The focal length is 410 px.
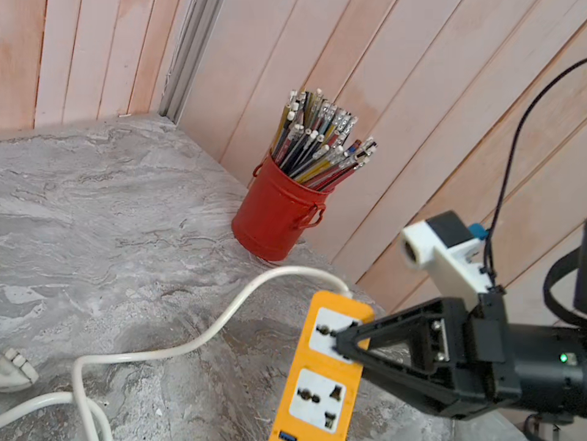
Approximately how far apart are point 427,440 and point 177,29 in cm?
64.4

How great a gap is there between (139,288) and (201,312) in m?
0.07

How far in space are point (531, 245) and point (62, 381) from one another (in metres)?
0.57

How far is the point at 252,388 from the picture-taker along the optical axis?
402 mm

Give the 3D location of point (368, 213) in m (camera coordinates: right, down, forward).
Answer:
(0.103, -0.008, 0.683)

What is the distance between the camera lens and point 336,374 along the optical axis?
0.33 meters

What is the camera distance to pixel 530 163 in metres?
0.60

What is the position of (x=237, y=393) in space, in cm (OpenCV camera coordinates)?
(-5.5, 15.5, 38.7)

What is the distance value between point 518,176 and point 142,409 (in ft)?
1.71

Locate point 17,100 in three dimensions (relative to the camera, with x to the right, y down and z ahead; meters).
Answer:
(-0.362, -0.152, 0.476)

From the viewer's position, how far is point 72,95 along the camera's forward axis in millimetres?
552

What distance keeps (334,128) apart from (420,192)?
0.624ft

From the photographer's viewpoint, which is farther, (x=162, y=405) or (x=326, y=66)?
(x=326, y=66)

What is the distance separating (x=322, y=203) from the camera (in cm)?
54.4

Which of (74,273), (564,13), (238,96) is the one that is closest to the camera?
(74,273)

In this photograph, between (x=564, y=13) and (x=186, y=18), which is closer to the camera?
(x=564, y=13)

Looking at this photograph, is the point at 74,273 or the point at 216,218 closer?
the point at 74,273

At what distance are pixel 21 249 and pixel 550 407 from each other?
440mm

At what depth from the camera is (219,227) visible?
1.834ft

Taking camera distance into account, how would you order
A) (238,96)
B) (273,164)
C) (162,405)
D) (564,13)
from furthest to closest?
(238,96) → (564,13) → (273,164) → (162,405)

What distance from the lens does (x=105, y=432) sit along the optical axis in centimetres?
28.4

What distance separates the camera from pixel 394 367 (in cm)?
33.0

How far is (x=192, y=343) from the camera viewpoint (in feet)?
1.27
